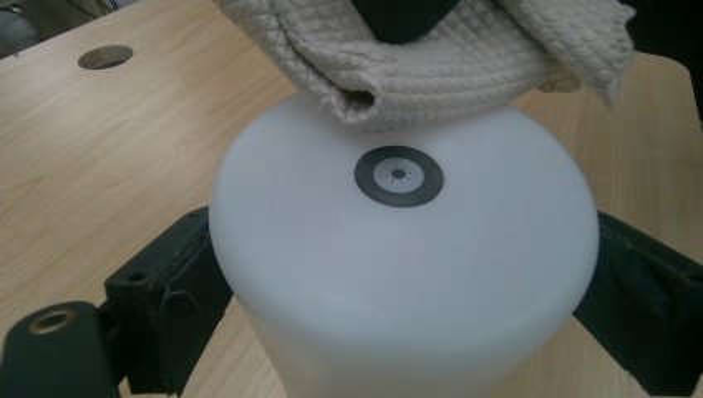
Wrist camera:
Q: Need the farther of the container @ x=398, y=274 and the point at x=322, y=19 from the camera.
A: The point at x=322, y=19.
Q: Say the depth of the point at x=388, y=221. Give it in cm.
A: 6.2cm.
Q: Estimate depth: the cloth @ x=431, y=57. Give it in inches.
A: 3.2in.
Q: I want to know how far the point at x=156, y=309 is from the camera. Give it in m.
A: 0.063m.
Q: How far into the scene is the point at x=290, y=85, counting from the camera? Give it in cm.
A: 32.0cm.
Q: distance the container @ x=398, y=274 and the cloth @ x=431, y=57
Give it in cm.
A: 5.3cm.
